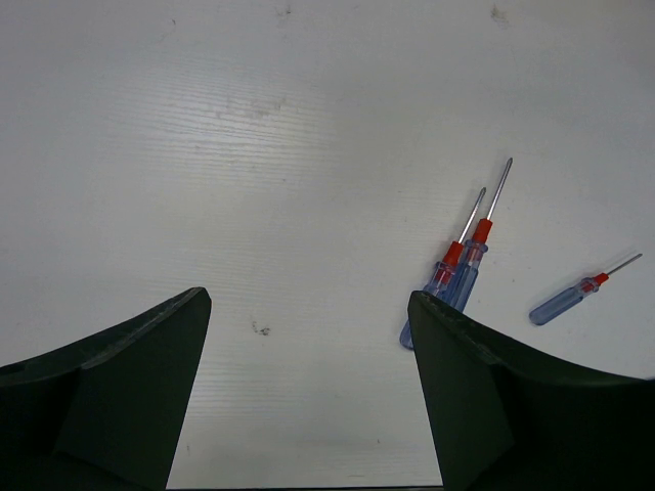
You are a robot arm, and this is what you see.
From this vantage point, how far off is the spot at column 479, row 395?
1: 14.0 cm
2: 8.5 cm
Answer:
2
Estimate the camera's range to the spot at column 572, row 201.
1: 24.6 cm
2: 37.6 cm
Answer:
2
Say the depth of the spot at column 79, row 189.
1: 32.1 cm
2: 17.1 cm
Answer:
1
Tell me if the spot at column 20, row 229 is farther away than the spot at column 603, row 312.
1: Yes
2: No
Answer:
2
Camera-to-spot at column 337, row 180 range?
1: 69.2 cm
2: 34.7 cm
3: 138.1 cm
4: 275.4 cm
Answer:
2
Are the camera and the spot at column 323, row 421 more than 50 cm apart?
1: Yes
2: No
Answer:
2
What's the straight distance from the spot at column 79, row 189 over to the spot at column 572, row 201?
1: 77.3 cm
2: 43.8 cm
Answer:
2
